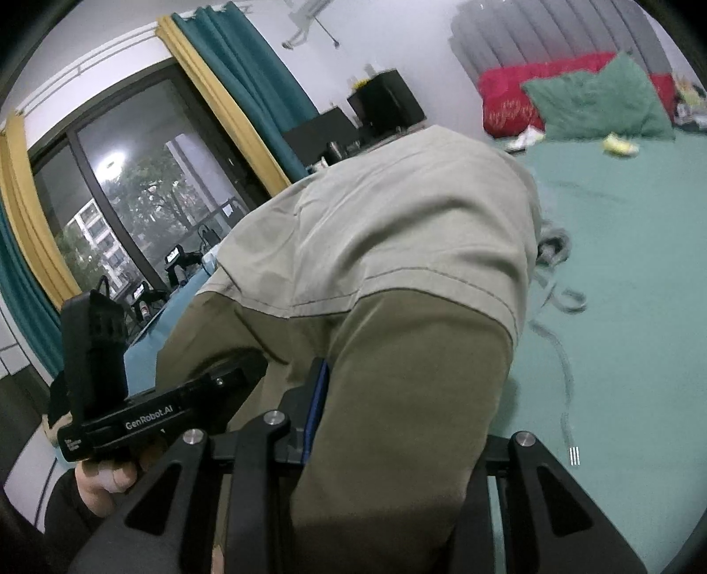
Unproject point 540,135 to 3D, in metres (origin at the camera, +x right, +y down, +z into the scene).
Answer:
(0.825, -0.707, 0.833)

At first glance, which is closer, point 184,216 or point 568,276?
point 568,276

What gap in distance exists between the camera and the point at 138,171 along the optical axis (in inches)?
59.88

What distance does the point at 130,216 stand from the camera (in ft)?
5.381

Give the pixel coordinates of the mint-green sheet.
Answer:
(619,274)

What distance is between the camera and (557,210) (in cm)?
43.1

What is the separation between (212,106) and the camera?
3.899 feet

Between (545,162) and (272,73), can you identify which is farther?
(272,73)

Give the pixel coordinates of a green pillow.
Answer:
(597, 102)

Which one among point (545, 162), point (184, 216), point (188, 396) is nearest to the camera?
point (188, 396)

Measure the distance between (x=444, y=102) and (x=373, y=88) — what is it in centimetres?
51.3

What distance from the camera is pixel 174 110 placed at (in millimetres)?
1352

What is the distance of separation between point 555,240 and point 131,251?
5.473 ft

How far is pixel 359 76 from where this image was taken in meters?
1.526

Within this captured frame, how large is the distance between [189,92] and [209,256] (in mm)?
1450

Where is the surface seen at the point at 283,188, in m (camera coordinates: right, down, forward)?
(-0.405, -0.604, 1.430)

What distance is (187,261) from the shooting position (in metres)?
0.875

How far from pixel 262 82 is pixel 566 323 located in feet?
6.969

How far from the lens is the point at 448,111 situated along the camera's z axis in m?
1.538
